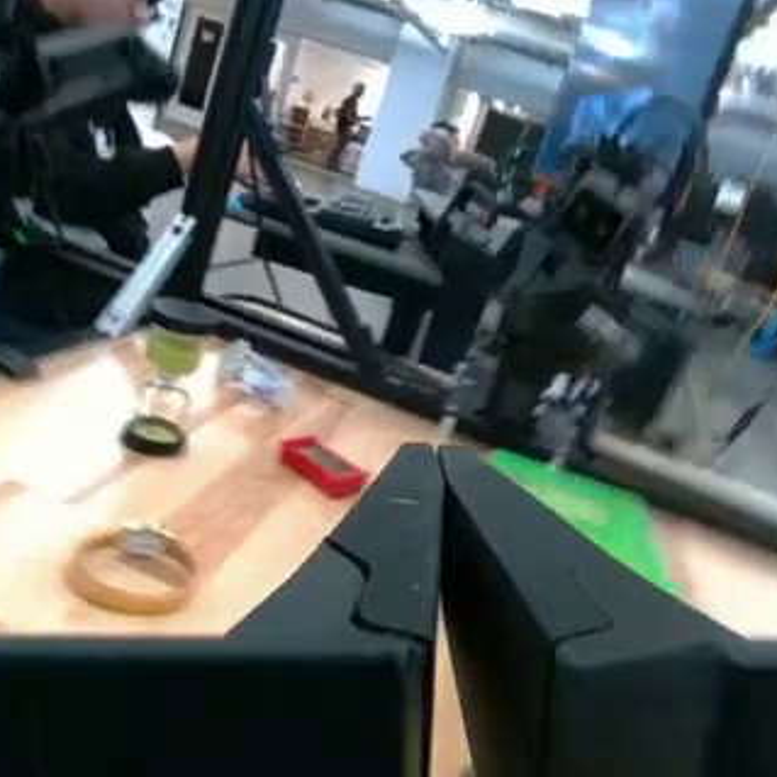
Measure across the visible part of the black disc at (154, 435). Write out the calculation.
Physical size ≈ 4.2 cm
Opposite edges: (123, 431), (186, 440)
Apparent size = sqrt((186 - 123)^2 + (440 - 431)^2) = 64 px
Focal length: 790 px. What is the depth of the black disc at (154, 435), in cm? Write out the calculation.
Distance = focal length * physical size / apparent size = 790 * 4.2 / 64 = 51.8 cm
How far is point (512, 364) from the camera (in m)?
0.762
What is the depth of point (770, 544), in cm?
73.0
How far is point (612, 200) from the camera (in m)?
0.580
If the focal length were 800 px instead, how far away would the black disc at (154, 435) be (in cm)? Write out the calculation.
Distance = focal length * physical size / apparent size = 800 * 4.2 / 64 = 52.5 cm
